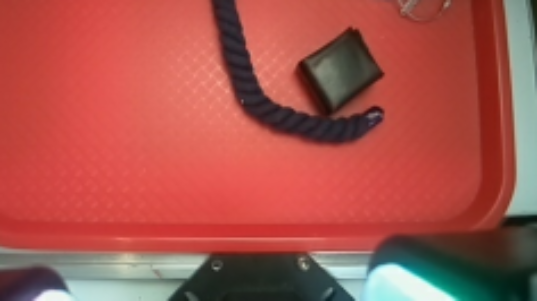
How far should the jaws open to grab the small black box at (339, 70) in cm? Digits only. 4.9
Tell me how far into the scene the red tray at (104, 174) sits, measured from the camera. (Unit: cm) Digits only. 28.7
